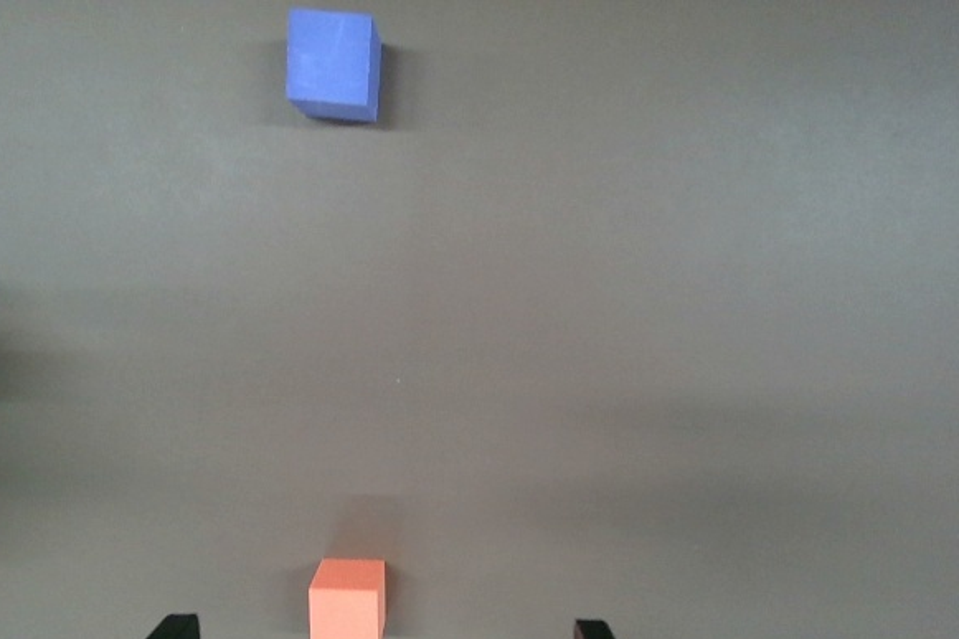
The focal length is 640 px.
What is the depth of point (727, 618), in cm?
61.8
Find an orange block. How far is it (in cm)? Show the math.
Position in the image: (349, 586)
Opposite edges: (309, 606), (385, 606)
Apparent span = 385 - 309 = 76 px
True span ≈ 6.7 cm
Distance from the camera = focal length · true span / apparent span = 640 · 6.7 / 76 = 56.4 cm
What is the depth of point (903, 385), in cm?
56.1
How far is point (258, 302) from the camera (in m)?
0.55
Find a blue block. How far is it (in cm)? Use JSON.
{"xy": [334, 45], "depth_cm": 45.0}
